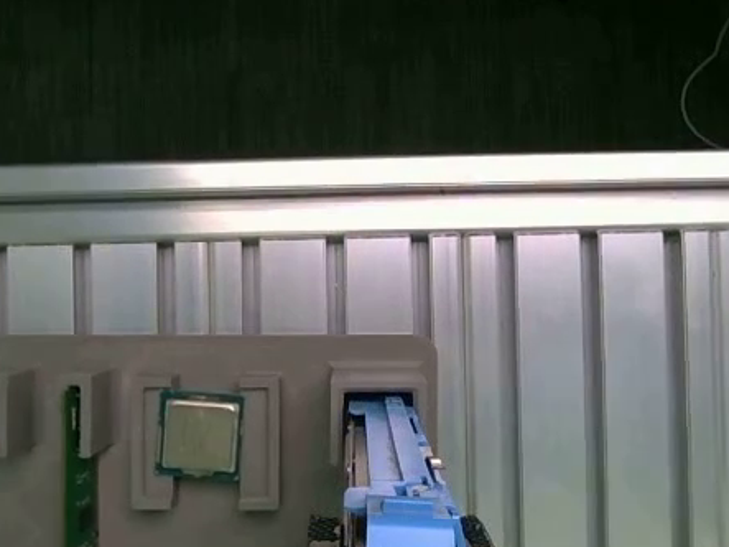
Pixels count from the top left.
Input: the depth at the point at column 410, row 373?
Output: about 28.4 centimetres
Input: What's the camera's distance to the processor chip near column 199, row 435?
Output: about 28.2 centimetres
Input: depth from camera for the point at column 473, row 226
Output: about 30.4 centimetres
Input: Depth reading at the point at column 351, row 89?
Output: about 113.4 centimetres
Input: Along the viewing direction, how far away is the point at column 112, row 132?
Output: about 113.3 centimetres
